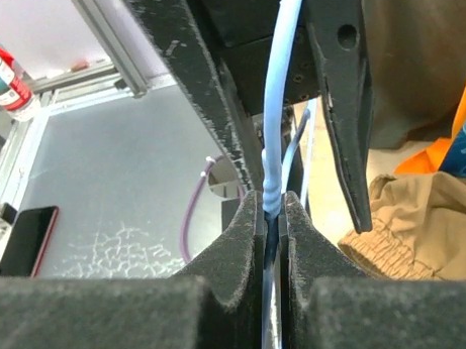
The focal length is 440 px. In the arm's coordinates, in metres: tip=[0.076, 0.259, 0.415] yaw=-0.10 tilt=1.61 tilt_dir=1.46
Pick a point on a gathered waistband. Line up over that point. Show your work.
Gathered waistband: pixel (388, 252)
Spot straight below the gripper: below the image
Offset right in the image: about 0.041 m
Offset up in the image: about 0.128 m
Image right, in the arm's axes = (cos(yaw), sin(yaw)) = (cos(-0.10), sin(-0.10)) = (0.995, -0.100)
Image up, in the arm's axes = (-sin(yaw), cos(yaw)) = (0.100, 0.995)
Move = offset right * image right + offset up * image up = 0.041 * (0.995, -0.100) + 0.128 * (0.100, 0.995) = (0.054, 0.123) m
New position = tip + move = (0.076, 0.259) + (0.054, 0.123) = (0.130, 0.382) m
Length of the move = sqrt(0.054^2 + 0.123^2) = 0.134 m
Already lined up (within 0.02 m)? 0.134 >= 0.02, so no
